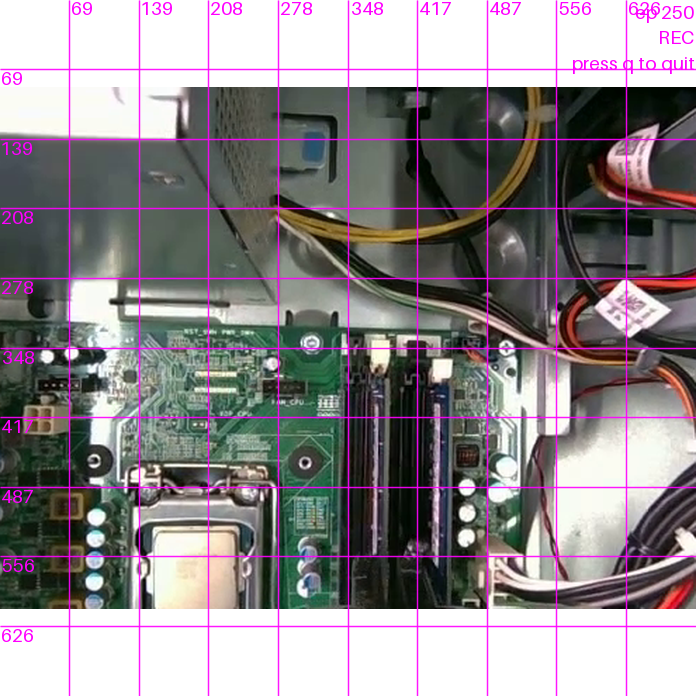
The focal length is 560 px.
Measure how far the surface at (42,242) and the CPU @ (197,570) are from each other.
Approx. 5.0 inches

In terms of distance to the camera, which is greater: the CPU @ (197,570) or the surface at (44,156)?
The CPU @ (197,570)

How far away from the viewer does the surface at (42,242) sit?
Approx. 4.6 inches

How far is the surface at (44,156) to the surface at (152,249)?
Approx. 2.1 inches

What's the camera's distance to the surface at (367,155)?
Approx. 8.7 inches

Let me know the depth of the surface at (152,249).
Approx. 4.8 inches

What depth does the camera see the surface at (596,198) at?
Approx. 7.7 inches

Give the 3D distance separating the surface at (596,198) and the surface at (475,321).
Approx. 2.4 inches

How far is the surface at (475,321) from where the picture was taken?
Approx. 8.1 inches

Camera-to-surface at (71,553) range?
Approx. 7.5 inches

